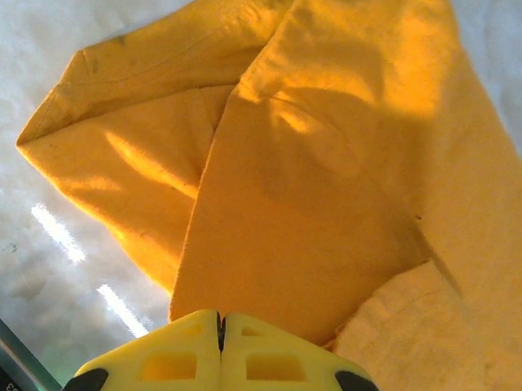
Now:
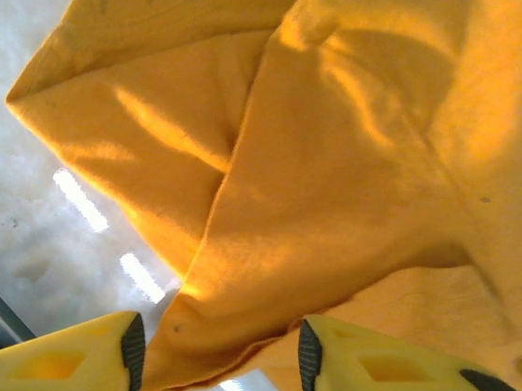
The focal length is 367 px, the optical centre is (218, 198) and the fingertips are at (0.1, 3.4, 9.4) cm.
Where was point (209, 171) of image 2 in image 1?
[183, 198]
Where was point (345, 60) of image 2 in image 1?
[289, 108]
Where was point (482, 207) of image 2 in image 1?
[416, 223]
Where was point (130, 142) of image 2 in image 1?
[117, 176]
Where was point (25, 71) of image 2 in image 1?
[32, 120]
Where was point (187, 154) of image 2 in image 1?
[164, 185]
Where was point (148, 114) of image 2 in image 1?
[132, 153]
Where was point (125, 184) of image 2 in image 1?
[113, 210]
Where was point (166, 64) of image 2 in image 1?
[147, 112]
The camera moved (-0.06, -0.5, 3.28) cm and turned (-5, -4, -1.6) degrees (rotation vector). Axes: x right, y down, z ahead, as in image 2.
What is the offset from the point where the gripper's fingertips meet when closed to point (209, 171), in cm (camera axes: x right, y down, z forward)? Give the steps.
In image 1: (183, 198)
Lens distortion: small
Corrected for the turn = (183, 198) rotated by (5, 4, 1.6) degrees = (209, 165)
Disparity in y = 165 - 171 = -6 px, too small to triangulate
Depth ~ 15.4 cm
Right of the camera = (x - centre x) * depth / focal length = (209 - 218) * 15.4 / 367 = -0.4 cm
Down from the camera = (y - centre y) * depth / focal length = (171 - 198) * 15.4 / 367 = -1.1 cm
From the fingertips = (right, down, depth) - fingertips = (-0.4, -1.1, 15.4) - (0.1, 3.4, 9.4) = (-0.5, -4.5, 6.0) cm
Between the fingers? no
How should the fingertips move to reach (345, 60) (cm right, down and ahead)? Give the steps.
In image 1: (289, 108)
Lens distortion: small
Corrected for the turn = (289, 108) rotated by (5, 4, 1.6) degrees = (321, 74)
Disparity in x = 321 - 345 = -24 px
Pixels from centre = 321 - 218 = 103 px
Depth = (focal length * move right - pixels from centre * move ahead) / disparity = (367 * (-0.06) - 103 * 3.28) / (-24) = (-22.02 - 337.84) / (-24) = -359.86 / (-24) = 15.0 cm
Right of the camera = (x - centre x) * depth / focal length = (345 - 218) * 15.0 / 367 = 5.2 cm
Down from the camera = (y - centre y) * depth / focal length = (60 - 198) * 15.0 / 367 = -5.6 cm
From the fingertips = (right, down, depth) - fingertips = (5.2, -5.6, 15.0) - (0.1, 3.4, 9.4) = (5.1, -9.0, 5.6) cm
Between the fingers? no
